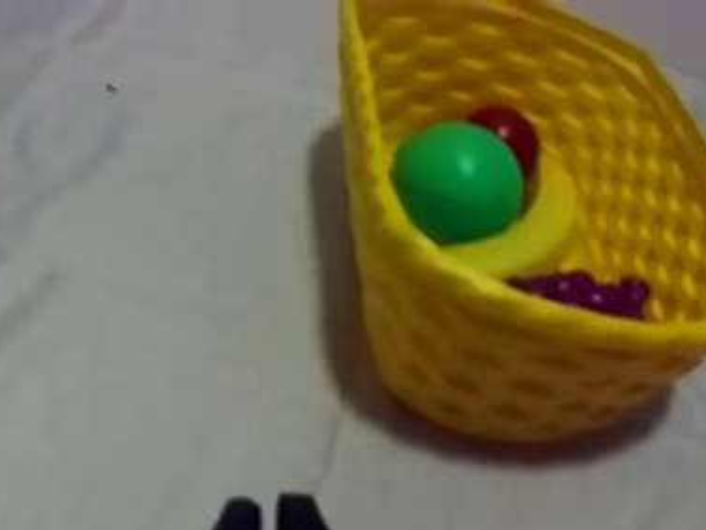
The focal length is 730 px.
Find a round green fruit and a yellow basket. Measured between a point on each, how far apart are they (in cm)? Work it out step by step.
Round green fruit: pixel (461, 180), depth ≈ 32.7 cm
Yellow basket: pixel (493, 356), depth ≈ 24.2 cm
Offset in the image plane ≈ 8.2 cm
Depth offset = 32.7 - 24.2 = 8.5 cm
Total distance = √(offset in the image plane² + depth offset²) = √(8.2² + 8.5²) = 11.8 cm
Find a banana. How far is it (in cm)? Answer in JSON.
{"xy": [540, 227], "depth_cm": 34.6}
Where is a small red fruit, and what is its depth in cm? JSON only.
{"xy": [508, 133], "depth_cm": 36.9}
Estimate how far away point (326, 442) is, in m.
0.300
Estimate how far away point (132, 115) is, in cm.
40.1
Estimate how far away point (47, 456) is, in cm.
27.8
